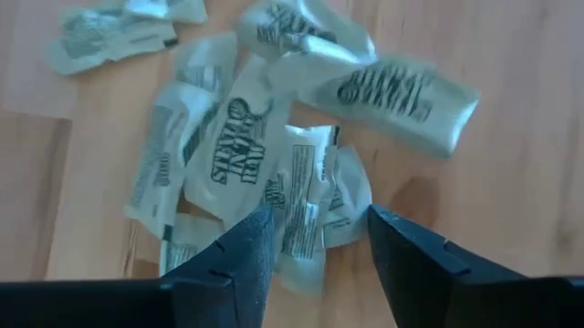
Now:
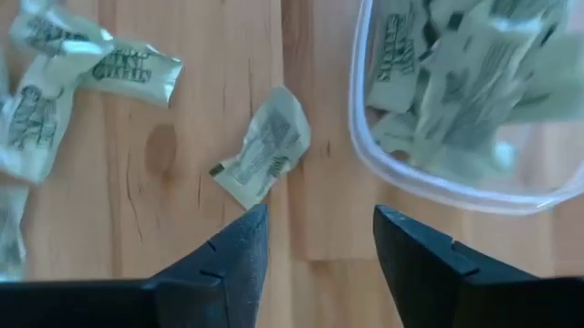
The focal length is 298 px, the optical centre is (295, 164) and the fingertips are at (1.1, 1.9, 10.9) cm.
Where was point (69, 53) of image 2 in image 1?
[312, 51]
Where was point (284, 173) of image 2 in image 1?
out of view
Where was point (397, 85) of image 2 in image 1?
out of view
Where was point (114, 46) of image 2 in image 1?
[378, 57]
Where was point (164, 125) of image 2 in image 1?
[427, 182]
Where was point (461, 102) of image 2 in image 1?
out of view
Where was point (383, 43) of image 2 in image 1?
out of view
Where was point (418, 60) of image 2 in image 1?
out of view
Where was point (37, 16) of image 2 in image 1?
[280, 4]
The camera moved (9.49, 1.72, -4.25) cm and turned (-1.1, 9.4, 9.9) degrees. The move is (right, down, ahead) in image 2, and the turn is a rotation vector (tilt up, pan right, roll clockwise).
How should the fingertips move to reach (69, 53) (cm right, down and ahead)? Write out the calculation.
Same point in image 1: (312, 51)
Lens distortion: small
Without the rotation = (312, 51) rotated by (1.1, -9.4, -9.9) degrees = (243, 46)
Parallax in x = 243 - 69 = 174 px
Pixels from centre = 243 - 295 = -52 px
Depth = (focal length * move right - pixels from centre * move ahead) / parallax = (298 * 9.49 - (-52) * (-4.25)) / 174 = (2828.02 - 221) / 174 = 2607.02 / 174 = 15.0 cm
Right of the camera ~ -11.6 cm
Down from the camera ~ -5.7 cm
From the fingertips = (right, down, depth) - fingertips = (-11.6, -5.7, 15.0) - (1.1, 1.9, 10.9) = (-12.7, -7.6, 4.1) cm
Between the fingers? no
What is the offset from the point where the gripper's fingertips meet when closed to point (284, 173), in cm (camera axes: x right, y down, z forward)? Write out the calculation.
Same point in image 1: out of view, so can't triangulate
Depth ~ 15.2 cm
Right of the camera = (x - centre x) * depth / focal length = (284 - 295) * 15.2 / 298 = -0.6 cm
Down from the camera = (y - centre y) * depth / focal length = (173 - 164) * 15.2 / 298 = 0.5 cm
From the fingertips = (right, down, depth) - fingertips = (-0.6, 0.5, 15.2) - (1.1, 1.9, 10.9) = (-1.7, -1.4, 4.3) cm
Between the fingers? no
